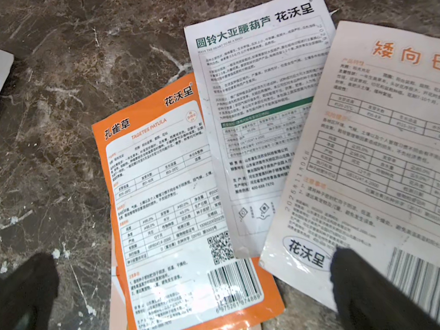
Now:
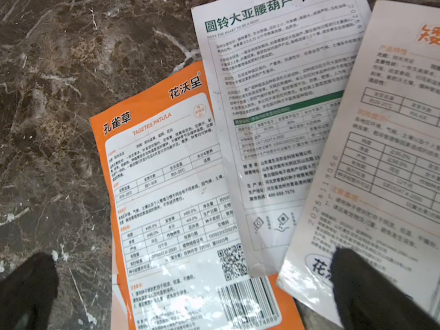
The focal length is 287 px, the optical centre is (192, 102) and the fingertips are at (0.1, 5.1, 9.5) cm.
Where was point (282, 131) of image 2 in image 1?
[262, 132]
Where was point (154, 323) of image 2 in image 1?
[150, 307]
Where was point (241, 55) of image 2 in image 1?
[227, 67]
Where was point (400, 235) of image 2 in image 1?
[361, 216]
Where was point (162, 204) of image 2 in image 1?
[158, 199]
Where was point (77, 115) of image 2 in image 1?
[79, 123]
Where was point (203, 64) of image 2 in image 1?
[194, 76]
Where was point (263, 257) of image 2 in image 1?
[247, 242]
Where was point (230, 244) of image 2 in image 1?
[219, 232]
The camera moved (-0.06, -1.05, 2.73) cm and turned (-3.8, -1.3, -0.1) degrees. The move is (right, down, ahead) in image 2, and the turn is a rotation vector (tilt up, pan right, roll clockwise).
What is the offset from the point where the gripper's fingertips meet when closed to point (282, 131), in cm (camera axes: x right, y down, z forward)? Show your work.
In image 1: (262, 132)
Lens distortion: small
With the camera's turn undone = (262, 132) rotated by (3.8, 1.3, 0.1) degrees = (269, 113)
Parallax in y = 113 - 131 = -18 px
Pixels from centre = 113 - 102 = 11 px
Depth = (focal length * move down - pixels from centre * move ahead) / parallax = (287 * (-1.05) - 11 * 2.73) / (-18) = (-301.35 - 30.03) / (-18) = -331.38 / (-18) = 18.4 cm
Right of the camera ≈ 5.8 cm
Down from the camera ≈ 1.7 cm
From the fingertips = (right, down, depth) - fingertips = (5.8, 1.7, 18.4) - (0.1, 5.1, 9.5) = (5.7, -3.4, 8.9) cm
Between the fingers? no
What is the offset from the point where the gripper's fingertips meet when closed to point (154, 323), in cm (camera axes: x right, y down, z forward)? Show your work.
In image 1: (150, 307)
Lens distortion: small
With the camera's turn undone = (150, 307) rotated by (3.8, 1.3, 0.1) degrees = (158, 279)
Parallax in y = 279 - 323 = -44 px
Pixels from centre = 279 - 102 = 177 px
Depth = (focal length * move down - pixels from centre * move ahead) / parallax = (287 * (-1.05) - 177 * 2.73) / (-44) = (-301.35 - 483.21) / (-44) = -784.56 / (-44) = 17.8 cm
Right of the camera ≈ -2.3 cm
Down from the camera ≈ 12.8 cm
From the fingertips = (right, down, depth) - fingertips = (-2.3, 12.8, 17.8) - (0.1, 5.1, 9.5) = (-2.4, 7.7, 8.3) cm
Between the fingers? no
